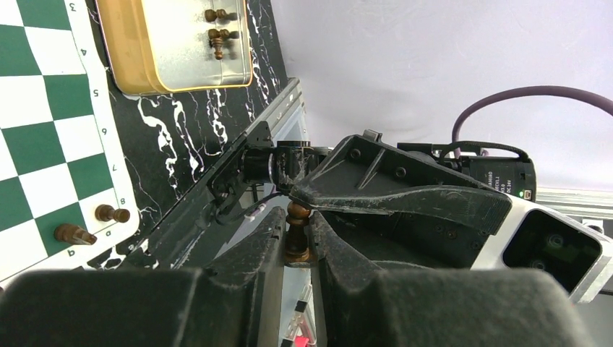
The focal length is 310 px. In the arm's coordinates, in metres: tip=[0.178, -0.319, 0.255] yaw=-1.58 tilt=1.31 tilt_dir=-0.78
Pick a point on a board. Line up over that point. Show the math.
Board: at (64, 175)
Where the gripper would land: (1, 186)
Error right in the picture ≈ 0.044 m
Error up in the picture ≈ 0.005 m
Picture right, in the arm's axes = (cos(yaw), sin(yaw)) = (cos(-1.58), sin(-1.58)) = (-0.009, -1.000)
Picture up, in the arm's axes = (-sin(yaw), cos(yaw)) = (1.000, -0.009)
Move = error right × picture right + error up × picture up = 0.044 × (-0.009, -1.000) + 0.005 × (1.000, -0.009) = (0.005, -0.044) m
New position = tip + move = (0.178, -0.319) + (0.005, -0.044) = (0.183, -0.363) m
Distance to move = √(0.005² + (-0.044)²) = 0.044 m
Lined up to begin with (within 0.02 m)? 0.044 ≥ 0.02, so no
